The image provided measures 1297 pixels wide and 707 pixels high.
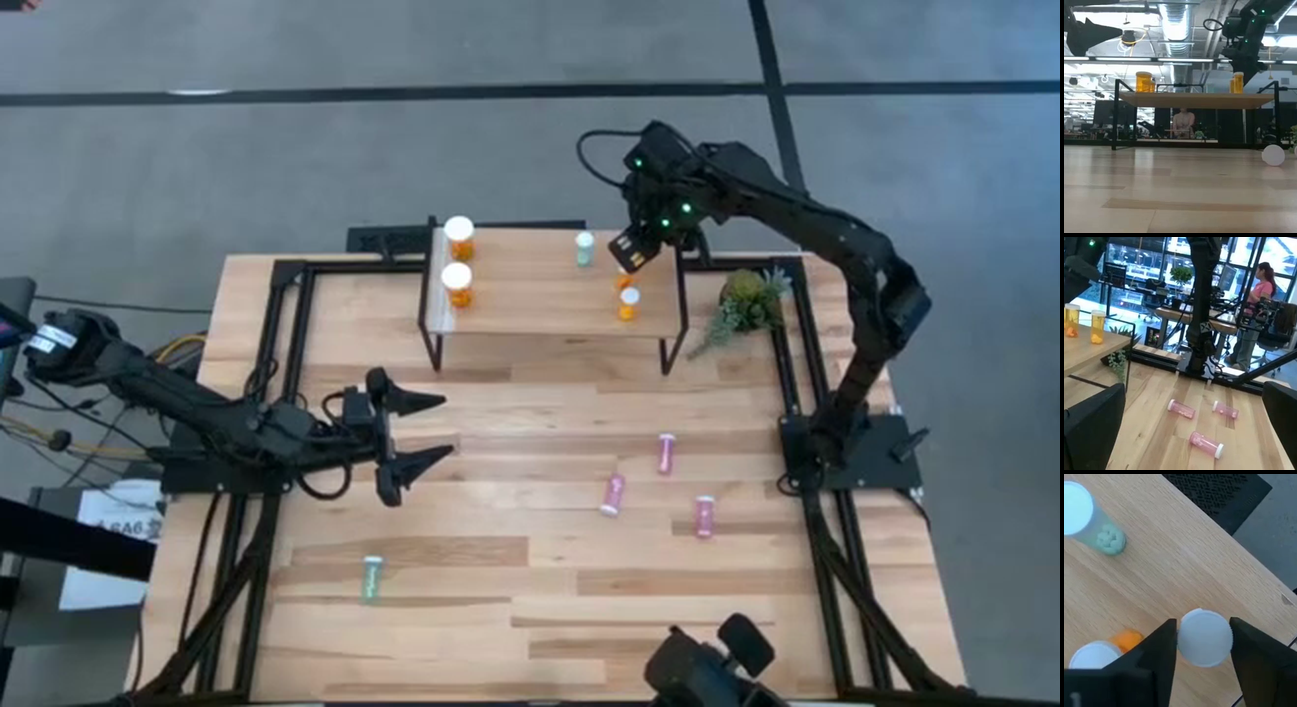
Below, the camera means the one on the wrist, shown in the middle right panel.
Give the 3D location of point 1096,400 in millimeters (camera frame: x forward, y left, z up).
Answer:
(82, 33, -19)

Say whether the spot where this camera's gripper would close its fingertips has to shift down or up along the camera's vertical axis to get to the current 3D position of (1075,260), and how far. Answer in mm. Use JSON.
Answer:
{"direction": "up", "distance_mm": 172}

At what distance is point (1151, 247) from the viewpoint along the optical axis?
4124 millimetres

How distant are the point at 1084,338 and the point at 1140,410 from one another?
0.645 ft

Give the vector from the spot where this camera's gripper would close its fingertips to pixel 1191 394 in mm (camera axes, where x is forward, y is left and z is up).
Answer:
(482, -22, -96)

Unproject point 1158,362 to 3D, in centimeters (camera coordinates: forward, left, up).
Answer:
(72.7, 7.8, -3.1)

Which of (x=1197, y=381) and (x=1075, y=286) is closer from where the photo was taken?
(x=1075, y=286)

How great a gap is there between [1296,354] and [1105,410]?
0.658 metres

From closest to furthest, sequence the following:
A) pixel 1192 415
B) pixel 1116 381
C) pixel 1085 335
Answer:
pixel 1085 335 → pixel 1192 415 → pixel 1116 381

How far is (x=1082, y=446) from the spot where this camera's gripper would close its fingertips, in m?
0.059

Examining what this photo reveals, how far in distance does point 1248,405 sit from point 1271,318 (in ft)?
5.285

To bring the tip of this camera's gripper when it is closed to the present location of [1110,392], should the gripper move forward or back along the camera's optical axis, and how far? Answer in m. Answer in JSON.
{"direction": "back", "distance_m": 0.019}

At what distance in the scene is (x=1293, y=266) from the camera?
394.8 cm

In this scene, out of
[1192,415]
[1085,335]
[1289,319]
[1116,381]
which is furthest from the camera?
[1289,319]

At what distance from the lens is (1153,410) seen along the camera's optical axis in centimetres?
48.4

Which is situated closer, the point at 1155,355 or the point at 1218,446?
the point at 1218,446

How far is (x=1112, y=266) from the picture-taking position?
401.4 centimetres

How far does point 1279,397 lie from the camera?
93mm

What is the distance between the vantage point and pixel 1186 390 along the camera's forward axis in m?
0.606

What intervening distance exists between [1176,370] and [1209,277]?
0.990 ft

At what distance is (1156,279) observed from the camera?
4092 mm

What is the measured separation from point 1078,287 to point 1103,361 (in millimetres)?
293

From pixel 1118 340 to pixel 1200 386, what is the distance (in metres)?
0.312

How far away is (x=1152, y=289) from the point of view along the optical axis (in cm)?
411.2

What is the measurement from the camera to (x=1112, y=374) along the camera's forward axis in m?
0.598

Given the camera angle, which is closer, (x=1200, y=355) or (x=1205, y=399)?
(x=1205, y=399)

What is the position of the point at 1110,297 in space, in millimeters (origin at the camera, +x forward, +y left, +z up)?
(4390, 1487, 1181)
